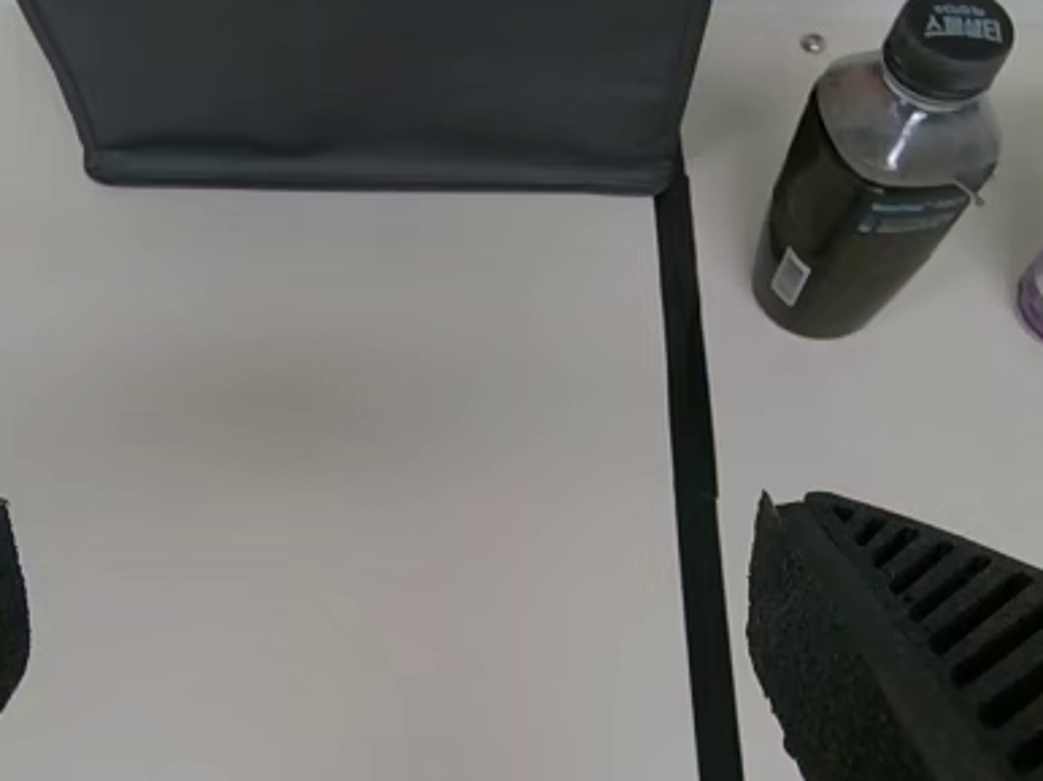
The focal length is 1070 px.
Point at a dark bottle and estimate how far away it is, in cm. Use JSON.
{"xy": [898, 141], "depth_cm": 39.3}
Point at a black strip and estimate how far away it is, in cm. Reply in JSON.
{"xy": [682, 295], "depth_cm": 52.0}
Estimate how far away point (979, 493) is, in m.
0.476
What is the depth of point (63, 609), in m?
0.451
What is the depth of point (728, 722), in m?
0.432
